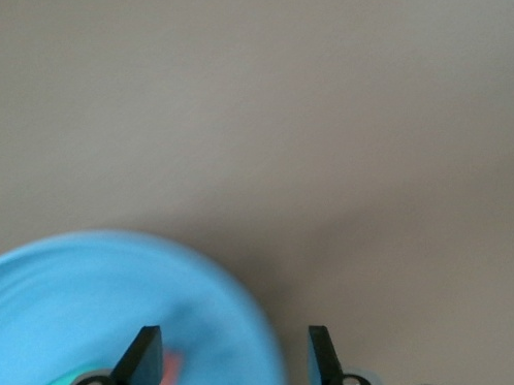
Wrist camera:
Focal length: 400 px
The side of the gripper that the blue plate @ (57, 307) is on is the left.
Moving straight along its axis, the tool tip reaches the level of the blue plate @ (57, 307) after 53 mm.
